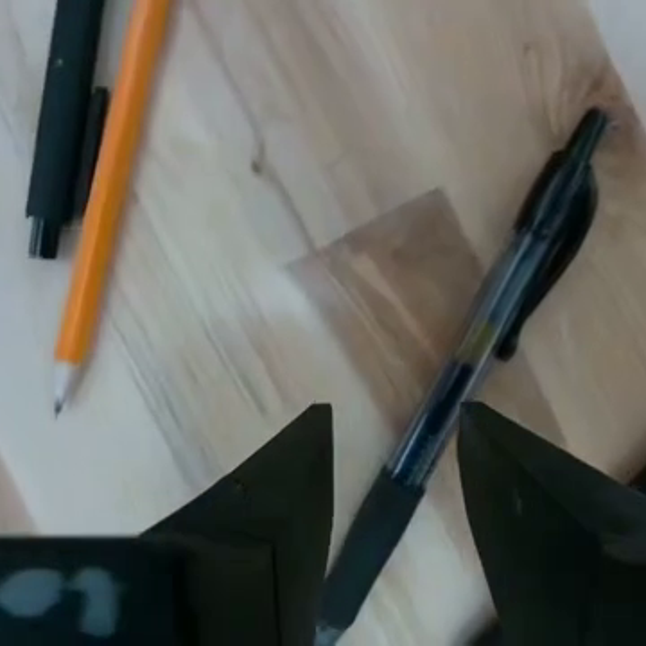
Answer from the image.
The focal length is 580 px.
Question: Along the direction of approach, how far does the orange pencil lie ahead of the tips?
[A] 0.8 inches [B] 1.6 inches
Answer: B

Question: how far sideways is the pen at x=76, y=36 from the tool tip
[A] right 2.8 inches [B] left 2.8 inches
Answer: B

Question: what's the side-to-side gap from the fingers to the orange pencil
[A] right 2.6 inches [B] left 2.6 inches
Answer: B

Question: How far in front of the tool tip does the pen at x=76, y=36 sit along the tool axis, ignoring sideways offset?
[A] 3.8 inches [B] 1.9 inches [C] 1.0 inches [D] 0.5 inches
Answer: B

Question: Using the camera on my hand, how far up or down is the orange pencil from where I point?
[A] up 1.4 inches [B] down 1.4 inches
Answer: A

